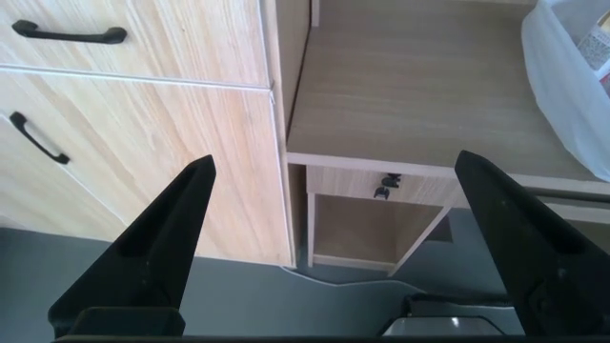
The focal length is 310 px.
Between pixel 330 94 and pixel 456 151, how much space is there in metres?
0.22

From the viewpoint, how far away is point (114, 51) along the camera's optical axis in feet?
1.19

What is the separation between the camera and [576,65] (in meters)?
0.44

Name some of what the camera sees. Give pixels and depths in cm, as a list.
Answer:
- bag (573, 76): 43.8 cm

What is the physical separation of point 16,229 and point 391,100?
4.583 feet

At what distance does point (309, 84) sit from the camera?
55.1 cm

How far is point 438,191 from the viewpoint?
549 millimetres

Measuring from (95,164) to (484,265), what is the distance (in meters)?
1.19

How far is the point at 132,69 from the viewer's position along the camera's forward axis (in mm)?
383

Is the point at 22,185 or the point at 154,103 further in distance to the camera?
the point at 22,185

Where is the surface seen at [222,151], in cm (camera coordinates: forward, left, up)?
(50.9, 13.3, 4.2)

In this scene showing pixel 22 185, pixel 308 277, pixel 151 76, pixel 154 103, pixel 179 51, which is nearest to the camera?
pixel 179 51

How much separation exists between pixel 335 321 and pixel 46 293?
986 millimetres

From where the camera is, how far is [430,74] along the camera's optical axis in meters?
0.57

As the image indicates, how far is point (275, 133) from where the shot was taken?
0.46 meters

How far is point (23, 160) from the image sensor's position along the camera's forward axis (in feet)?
2.04

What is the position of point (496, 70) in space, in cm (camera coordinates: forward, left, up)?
(58.3, -35.6, 20.0)

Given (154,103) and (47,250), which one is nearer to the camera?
(154,103)
